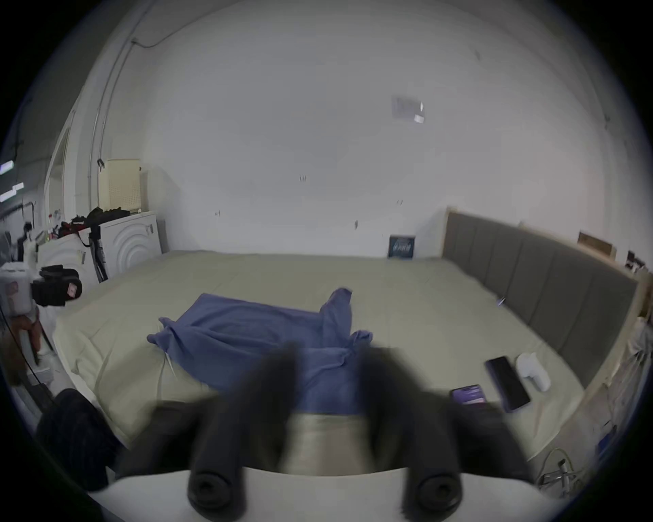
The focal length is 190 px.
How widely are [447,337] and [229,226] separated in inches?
55.25

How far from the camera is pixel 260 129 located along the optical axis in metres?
1.04

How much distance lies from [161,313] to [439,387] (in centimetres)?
83.6

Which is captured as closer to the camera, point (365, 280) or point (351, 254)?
point (365, 280)

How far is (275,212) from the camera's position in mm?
1211

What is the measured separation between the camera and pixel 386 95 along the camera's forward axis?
2.958ft

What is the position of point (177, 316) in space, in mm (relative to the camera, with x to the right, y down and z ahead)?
(-486, 181, 492)

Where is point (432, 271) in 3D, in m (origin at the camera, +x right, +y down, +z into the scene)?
(0.534, 0.052, 0.886)

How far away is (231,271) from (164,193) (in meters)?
1.17

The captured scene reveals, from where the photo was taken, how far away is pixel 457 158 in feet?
3.23

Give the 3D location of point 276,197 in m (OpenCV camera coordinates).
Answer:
(-0.326, -0.416, 1.180)

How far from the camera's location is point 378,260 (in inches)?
43.30

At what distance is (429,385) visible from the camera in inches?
12.38

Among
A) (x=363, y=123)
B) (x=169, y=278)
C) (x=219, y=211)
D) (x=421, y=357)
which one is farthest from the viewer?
(x=219, y=211)

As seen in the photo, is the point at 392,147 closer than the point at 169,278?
No

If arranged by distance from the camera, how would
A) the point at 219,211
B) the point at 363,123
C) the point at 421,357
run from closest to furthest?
the point at 421,357, the point at 363,123, the point at 219,211

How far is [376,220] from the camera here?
46.46 inches

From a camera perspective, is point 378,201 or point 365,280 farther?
point 378,201

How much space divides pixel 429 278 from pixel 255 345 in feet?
2.51

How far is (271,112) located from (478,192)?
1.52 metres

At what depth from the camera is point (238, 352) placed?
398 millimetres

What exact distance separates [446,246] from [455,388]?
96.9 centimetres

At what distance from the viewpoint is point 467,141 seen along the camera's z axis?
929 millimetres
